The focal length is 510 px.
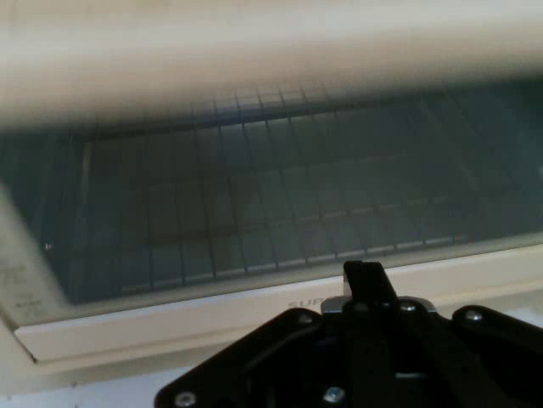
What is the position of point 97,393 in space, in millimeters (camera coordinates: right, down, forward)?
(-126, 137, 374)

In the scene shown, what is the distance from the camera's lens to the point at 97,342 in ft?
1.133

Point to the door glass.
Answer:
(271, 212)

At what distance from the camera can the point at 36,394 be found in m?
0.374

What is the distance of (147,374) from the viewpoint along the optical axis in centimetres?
38.6

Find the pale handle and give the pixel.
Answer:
(255, 42)

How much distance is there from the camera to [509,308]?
1.354 feet

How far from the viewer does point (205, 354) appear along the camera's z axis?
1.286 ft

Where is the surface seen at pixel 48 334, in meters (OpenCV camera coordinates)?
(-0.141, 0.083, 0.327)

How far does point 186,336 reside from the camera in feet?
1.186

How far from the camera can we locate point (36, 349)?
1.098ft

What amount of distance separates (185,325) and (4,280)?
118 millimetres

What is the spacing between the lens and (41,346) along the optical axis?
33.3 cm
